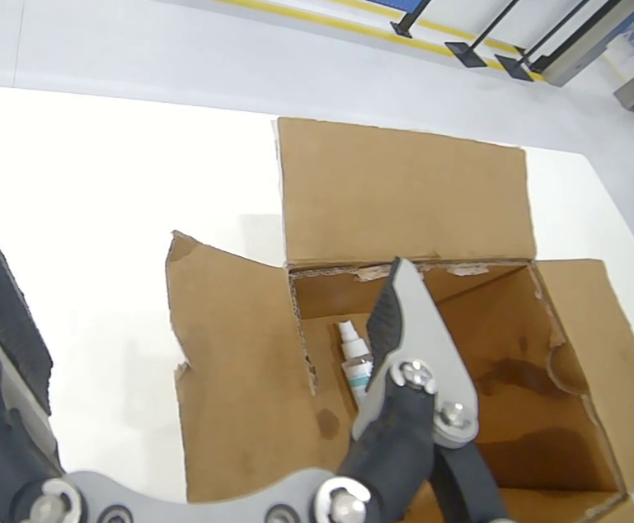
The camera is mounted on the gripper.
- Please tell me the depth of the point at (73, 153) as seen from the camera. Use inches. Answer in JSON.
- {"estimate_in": 16}
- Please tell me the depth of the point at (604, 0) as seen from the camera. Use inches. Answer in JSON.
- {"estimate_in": 127}
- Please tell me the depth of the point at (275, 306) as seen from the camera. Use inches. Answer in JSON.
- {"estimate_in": 11}
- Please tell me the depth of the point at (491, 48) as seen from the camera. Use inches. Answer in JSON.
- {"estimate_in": 135}
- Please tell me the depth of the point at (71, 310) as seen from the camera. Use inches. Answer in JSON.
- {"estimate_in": 14}
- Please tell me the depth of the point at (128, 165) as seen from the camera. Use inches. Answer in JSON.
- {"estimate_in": 17}
